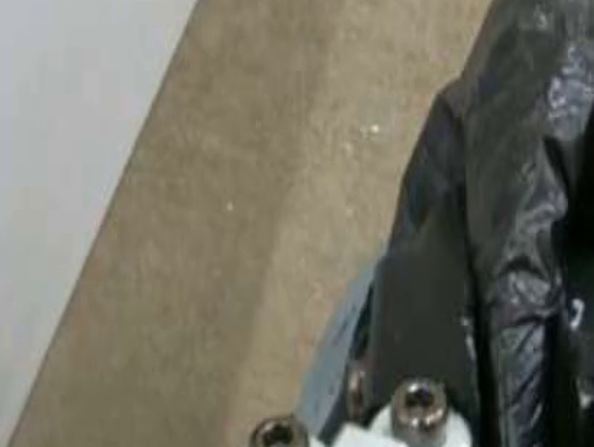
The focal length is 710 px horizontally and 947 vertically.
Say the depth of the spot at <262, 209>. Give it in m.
0.653
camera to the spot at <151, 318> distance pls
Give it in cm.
59.6
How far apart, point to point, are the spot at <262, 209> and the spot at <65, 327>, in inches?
6.9
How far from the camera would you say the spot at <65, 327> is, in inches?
23.0
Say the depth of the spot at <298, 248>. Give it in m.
0.637
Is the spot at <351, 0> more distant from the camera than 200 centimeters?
No
